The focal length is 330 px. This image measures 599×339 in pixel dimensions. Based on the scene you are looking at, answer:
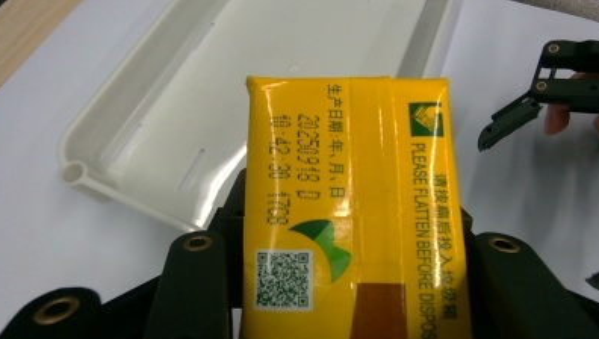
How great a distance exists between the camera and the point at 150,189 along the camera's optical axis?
238 millimetres

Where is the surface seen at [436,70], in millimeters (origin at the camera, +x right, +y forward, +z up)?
(119, 283, 86)

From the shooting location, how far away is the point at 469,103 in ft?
0.89

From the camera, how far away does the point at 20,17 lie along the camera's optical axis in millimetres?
323

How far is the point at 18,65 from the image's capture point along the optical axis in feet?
0.95

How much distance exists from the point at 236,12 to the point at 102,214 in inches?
8.23

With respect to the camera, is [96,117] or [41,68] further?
[41,68]

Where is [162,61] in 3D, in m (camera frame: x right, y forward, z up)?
(-0.114, 0.273, 0.090)

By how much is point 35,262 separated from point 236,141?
0.509ft

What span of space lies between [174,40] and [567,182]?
1.098 feet

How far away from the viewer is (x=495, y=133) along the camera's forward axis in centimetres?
19.9

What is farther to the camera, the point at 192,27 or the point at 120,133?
the point at 192,27

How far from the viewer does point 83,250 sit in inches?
8.62

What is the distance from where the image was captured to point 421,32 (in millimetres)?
293

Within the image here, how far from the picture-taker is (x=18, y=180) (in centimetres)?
23.7

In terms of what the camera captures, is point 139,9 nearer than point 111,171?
No

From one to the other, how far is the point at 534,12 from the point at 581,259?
0.23 m
